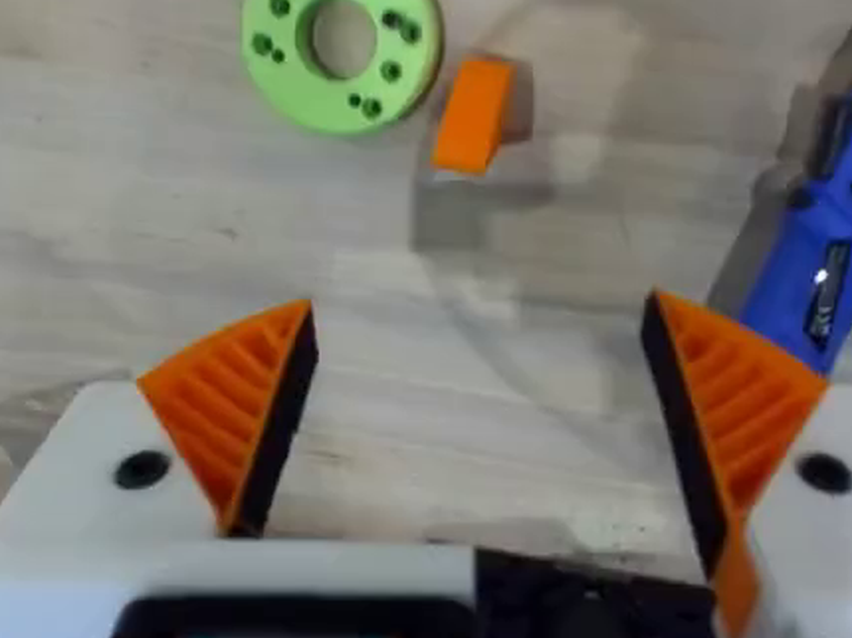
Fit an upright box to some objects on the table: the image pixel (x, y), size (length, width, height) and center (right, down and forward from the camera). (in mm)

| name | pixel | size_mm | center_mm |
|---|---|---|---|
| orange block | [470, 131] | [39, 22, 88] | [23, -88, 296] |

